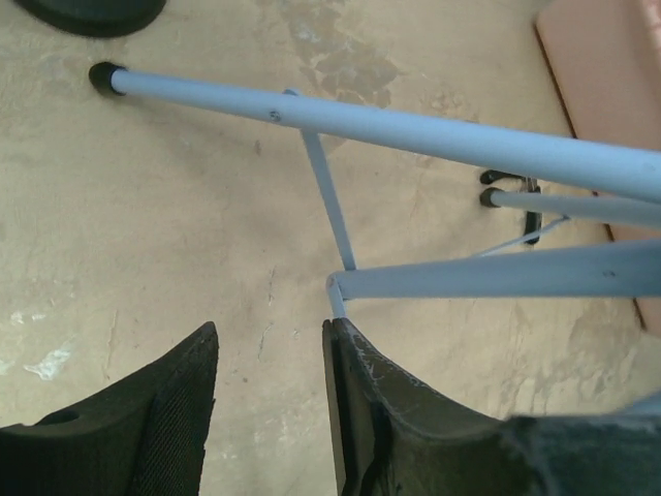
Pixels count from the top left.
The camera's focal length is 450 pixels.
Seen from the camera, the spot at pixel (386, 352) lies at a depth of thirty-six centimetres.
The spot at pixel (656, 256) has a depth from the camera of fourteen centimetres.
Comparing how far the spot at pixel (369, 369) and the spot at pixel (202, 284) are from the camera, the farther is the spot at pixel (202, 284).
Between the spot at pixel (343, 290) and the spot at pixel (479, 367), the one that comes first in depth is the spot at pixel (343, 290).
